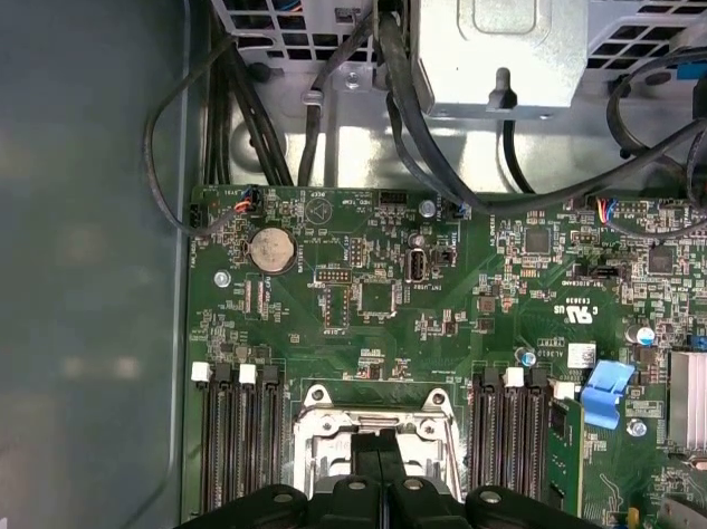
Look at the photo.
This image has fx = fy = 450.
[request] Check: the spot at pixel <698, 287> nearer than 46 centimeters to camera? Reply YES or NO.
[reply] YES.
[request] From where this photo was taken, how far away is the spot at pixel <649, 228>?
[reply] Depth: 20.7 centimeters.
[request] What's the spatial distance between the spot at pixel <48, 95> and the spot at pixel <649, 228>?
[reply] About 23.8 centimeters apart.
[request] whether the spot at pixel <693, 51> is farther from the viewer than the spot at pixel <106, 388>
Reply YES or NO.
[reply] YES.
